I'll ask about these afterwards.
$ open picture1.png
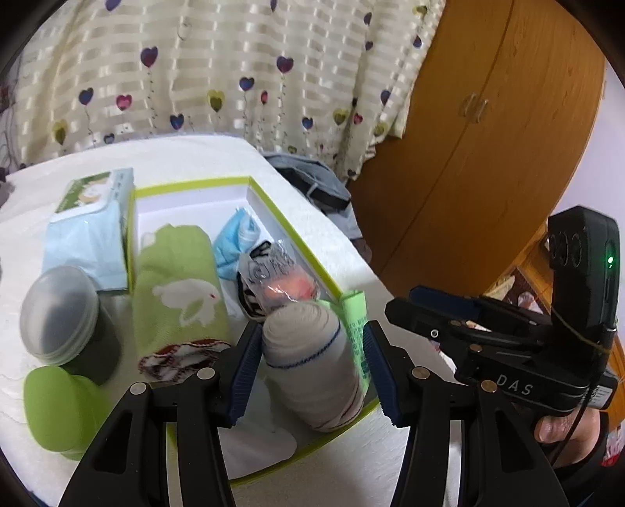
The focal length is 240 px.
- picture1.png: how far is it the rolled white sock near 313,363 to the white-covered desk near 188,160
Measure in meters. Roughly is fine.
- 0.39 m
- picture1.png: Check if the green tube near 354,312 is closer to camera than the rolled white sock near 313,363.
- No
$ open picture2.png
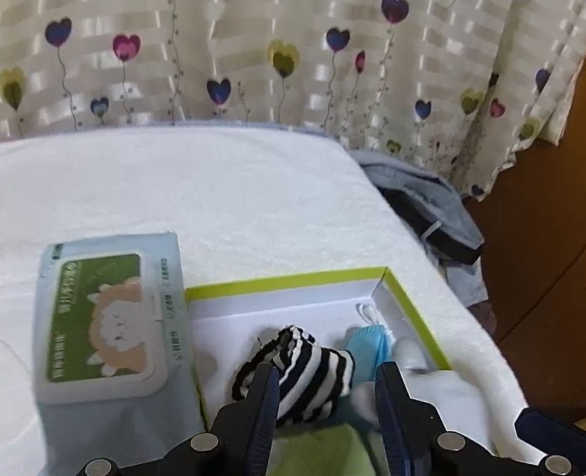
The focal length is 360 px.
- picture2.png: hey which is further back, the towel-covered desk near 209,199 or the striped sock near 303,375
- The towel-covered desk
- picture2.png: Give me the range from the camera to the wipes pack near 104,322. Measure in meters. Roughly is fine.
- 0.15 m
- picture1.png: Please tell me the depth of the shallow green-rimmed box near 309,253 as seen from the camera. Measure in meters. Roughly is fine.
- 0.22 m
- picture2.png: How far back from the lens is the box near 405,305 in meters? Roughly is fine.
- 0.25 m
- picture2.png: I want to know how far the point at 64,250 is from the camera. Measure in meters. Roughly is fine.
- 0.19 m
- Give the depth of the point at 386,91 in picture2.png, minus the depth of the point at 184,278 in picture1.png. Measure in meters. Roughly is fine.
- 0.61 m
